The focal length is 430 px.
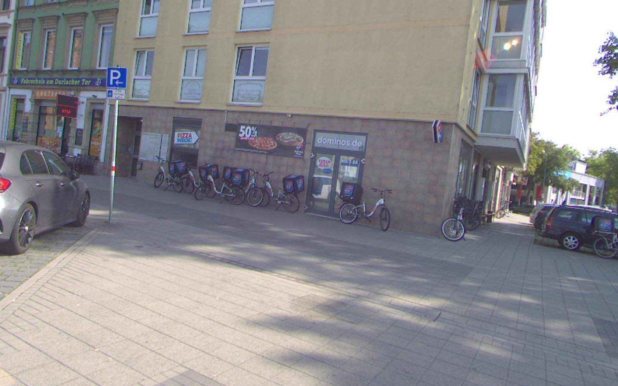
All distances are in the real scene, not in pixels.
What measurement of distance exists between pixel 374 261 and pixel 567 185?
62.7 meters

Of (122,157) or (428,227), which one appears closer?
(428,227)

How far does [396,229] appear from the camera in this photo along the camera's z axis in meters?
13.2

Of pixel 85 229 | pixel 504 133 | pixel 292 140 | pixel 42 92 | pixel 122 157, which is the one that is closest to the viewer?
pixel 85 229

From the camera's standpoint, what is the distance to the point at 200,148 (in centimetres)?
1685

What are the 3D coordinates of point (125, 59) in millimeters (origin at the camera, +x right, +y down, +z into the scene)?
(-8360, -5827, 18904)

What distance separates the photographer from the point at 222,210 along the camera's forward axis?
12.9 metres

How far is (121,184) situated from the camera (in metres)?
17.0

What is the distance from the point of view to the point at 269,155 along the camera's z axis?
50.4 ft

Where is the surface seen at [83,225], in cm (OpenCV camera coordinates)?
(-442, 62, 820)

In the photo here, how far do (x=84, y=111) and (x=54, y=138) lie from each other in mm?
3146

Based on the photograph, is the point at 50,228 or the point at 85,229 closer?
the point at 50,228

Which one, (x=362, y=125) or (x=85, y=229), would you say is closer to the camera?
(x=85, y=229)

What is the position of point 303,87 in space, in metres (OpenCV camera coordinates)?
(-0.18, -3.51, 14.65)

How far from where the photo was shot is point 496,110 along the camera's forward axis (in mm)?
16131

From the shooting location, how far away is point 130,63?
18744mm

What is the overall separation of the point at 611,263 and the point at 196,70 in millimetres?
15455

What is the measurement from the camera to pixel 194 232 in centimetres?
905

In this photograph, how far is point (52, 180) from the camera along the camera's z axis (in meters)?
6.36

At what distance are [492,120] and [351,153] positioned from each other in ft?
20.0

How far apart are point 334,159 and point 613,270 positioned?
25.9 ft

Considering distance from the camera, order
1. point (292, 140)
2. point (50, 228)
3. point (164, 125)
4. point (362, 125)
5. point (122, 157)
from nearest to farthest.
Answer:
point (50, 228) < point (362, 125) < point (292, 140) < point (164, 125) < point (122, 157)

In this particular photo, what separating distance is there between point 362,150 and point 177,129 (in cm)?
831
